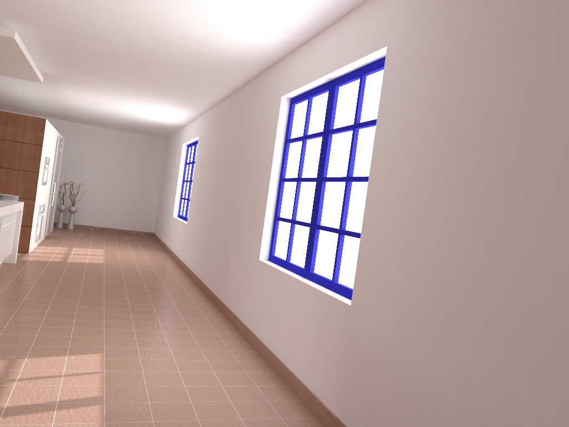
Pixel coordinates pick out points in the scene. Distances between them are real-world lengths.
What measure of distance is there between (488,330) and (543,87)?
865 mm

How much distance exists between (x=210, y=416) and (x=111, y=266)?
4901 millimetres

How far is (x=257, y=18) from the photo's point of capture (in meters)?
3.51

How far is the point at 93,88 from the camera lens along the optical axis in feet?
23.1

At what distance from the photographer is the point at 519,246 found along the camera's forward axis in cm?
168

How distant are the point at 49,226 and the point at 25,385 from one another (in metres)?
7.17

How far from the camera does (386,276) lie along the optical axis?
241cm

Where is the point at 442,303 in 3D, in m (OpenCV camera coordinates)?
(0.64, 0.37, 2.01)

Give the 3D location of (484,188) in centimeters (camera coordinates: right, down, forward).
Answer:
(76, -10, 187)

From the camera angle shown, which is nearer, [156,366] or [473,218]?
[473,218]

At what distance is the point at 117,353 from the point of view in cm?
351

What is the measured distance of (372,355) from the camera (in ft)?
8.03

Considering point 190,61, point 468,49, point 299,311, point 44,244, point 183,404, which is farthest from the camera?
point 44,244

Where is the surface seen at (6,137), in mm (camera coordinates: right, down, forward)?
(-3983, -1088, 7071)

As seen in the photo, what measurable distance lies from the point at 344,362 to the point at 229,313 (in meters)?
2.40

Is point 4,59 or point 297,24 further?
point 4,59

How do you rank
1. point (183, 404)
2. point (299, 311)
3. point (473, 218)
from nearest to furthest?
point (473, 218), point (183, 404), point (299, 311)

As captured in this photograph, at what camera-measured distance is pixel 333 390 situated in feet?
9.08

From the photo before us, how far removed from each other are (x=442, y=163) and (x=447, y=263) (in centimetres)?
44

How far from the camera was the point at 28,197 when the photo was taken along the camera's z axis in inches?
284

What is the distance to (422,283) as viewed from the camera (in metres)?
2.14

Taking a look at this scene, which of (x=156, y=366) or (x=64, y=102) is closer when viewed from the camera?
(x=156, y=366)

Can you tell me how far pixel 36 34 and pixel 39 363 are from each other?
319cm
